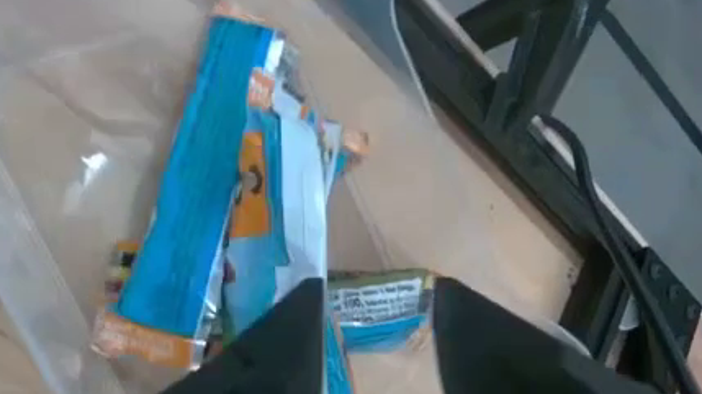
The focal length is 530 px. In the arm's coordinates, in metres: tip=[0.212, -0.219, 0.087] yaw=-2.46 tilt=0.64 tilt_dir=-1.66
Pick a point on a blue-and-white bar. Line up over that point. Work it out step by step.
Blue-and-white bar: at (293, 237)
Where the gripper would land: (229, 277)
Gap right in the image ≈ 0.001 m
Gap up in the image ≈ 0.014 m
Image right, in the arm's axes = (cos(yaw), sin(yaw)) = (cos(-2.46), sin(-2.46)) = (-0.777, -0.630)
Image up, in the arm's axes = (-sin(yaw), cos(yaw)) = (0.630, -0.777)
Move = gap right · image right + gap up · image up = 0.001 · (-0.777, -0.630) + 0.014 · (0.630, -0.777) = (0.008, -0.012) m
Goal = tip + move = (0.212, -0.219) + (0.008, -0.012) = (0.220, -0.231) m
Distance to move = √(0.008² + (-0.012)²) = 0.014 m
Lined up to begin with (within 0.02 m)? 0.014 < 0.02, so yes
